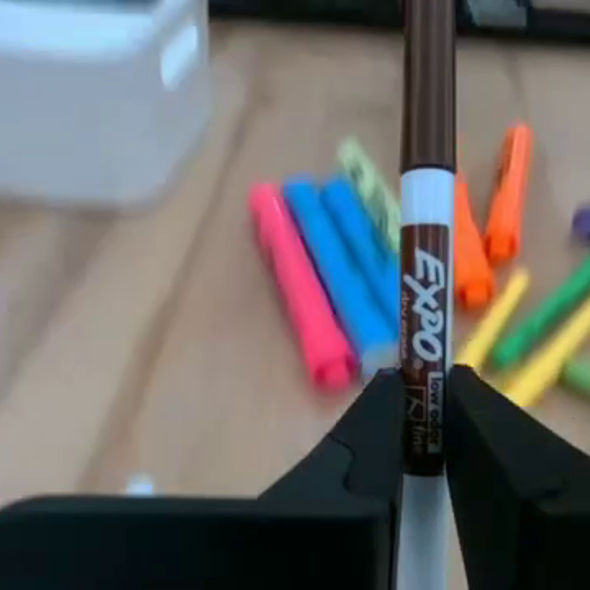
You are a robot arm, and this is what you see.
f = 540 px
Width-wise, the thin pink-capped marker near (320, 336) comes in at 0.6 inches.
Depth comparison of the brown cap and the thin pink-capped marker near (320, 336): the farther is the thin pink-capped marker.
